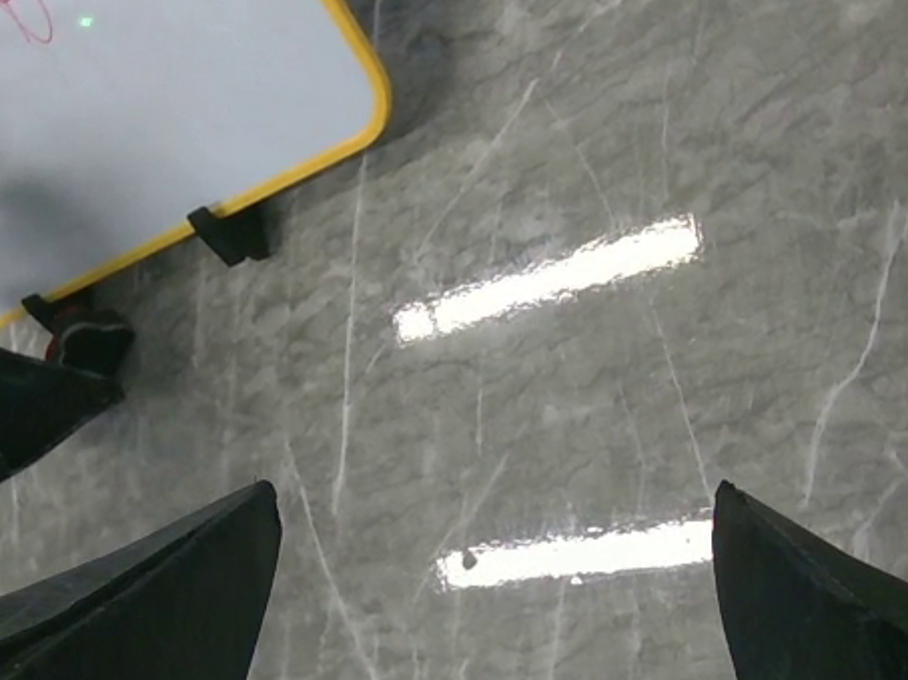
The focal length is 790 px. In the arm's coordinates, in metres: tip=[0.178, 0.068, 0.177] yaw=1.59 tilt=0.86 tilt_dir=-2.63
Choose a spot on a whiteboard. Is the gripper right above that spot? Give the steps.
Whiteboard: pixel (73, 89)
Spot straight below the gripper: (730, 397)
Gap right in the picture: about -0.274 m
Gap up in the picture: about 0.129 m
Picture right, in the arm's axes = (cos(yaw), sin(yaw)) = (cos(1.59), sin(1.59)) = (-0.019, 1.000)
Picture up, in the arm's axes = (-sin(yaw), cos(yaw)) = (-1.000, -0.019)
Move = gap right * picture right + gap up * picture up = -0.274 * (-0.019, 1.000) + 0.129 * (-1.000, -0.019) = (-0.124, -0.276) m
Goal = tip + move = (0.178, 0.068) + (-0.124, -0.276) = (0.054, -0.208) m
Length of the move = sqrt((-0.124)^2 + (-0.276)^2) = 0.303 m
Lined up (within 0.02 m)? 0.303 >= 0.02, so no
